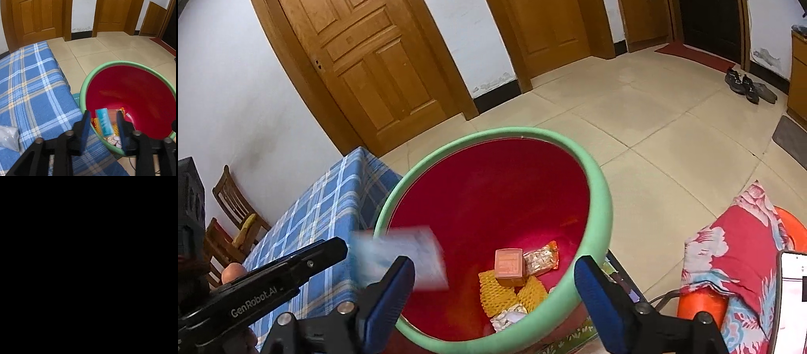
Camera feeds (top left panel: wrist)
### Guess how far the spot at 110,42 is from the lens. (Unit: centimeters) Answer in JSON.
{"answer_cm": 153.2}

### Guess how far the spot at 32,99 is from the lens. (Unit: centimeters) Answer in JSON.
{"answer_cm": 16.8}

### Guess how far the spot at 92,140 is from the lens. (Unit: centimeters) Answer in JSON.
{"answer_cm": 13.0}

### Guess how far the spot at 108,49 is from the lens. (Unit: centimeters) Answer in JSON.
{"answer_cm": 137.9}

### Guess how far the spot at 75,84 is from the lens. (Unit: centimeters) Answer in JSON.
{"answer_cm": 94.3}

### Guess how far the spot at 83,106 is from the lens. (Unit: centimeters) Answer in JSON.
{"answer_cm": 19.4}

